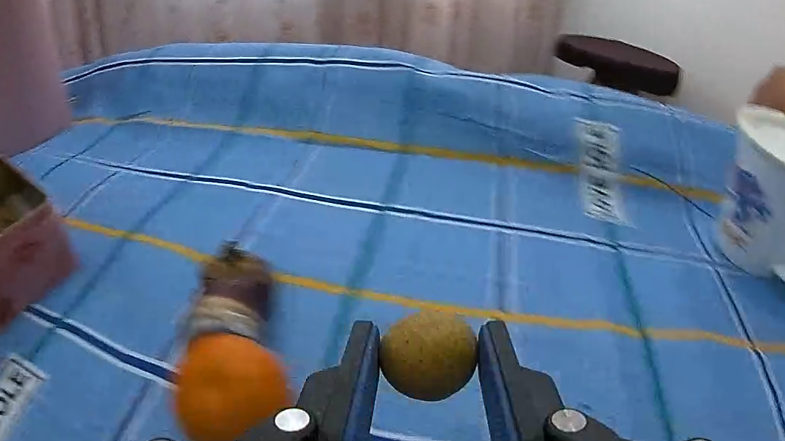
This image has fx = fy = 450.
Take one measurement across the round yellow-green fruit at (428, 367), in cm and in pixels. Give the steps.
Actual size ≈ 2.5 cm
Edges: (428, 310), (428, 400)
Size in the image = 400 - 310 = 90 px
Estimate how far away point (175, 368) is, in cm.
17.2
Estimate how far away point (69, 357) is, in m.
0.163
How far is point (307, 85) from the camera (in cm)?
37.7
